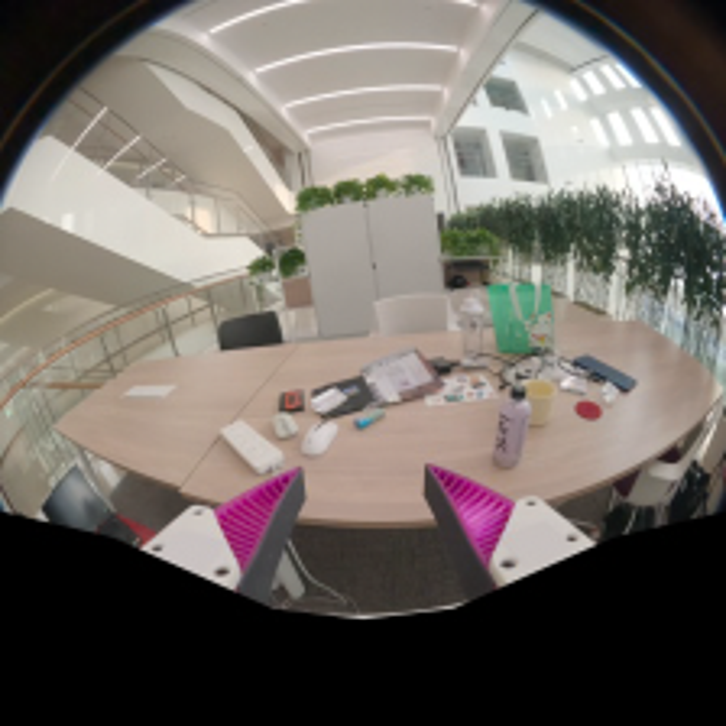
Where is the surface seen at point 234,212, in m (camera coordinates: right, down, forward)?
(-2.898, -3.329, 5.194)

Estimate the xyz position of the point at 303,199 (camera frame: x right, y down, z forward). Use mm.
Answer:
(-738, -1938, 2933)

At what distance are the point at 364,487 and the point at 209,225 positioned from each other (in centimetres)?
550.2

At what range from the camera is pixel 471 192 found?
19.563 ft

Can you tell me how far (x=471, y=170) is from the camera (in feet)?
19.108

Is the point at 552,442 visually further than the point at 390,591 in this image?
No

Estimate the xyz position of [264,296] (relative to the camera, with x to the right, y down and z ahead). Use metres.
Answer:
(-1.402, -0.904, 3.707)

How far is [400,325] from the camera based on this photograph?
57.16 inches

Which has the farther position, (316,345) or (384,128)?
(384,128)

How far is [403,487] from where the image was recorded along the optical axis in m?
0.509

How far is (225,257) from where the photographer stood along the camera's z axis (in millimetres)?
4586

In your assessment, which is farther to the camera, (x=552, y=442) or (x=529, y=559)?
(x=552, y=442)

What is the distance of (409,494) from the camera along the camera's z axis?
0.490m

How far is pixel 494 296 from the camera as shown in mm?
961

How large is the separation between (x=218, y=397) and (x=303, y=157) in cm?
889.7

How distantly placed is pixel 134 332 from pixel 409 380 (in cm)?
360.4

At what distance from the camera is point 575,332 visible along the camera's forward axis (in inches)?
44.19

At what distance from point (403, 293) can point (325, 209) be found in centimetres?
138.2

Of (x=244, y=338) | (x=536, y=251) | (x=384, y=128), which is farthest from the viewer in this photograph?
(x=384, y=128)

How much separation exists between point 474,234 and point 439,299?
2.306 m

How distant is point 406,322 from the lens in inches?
56.80

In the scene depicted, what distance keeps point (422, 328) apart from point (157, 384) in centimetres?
147.7

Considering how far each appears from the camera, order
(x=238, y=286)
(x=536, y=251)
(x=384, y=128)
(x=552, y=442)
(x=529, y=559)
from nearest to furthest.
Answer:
(x=529, y=559), (x=552, y=442), (x=536, y=251), (x=238, y=286), (x=384, y=128)
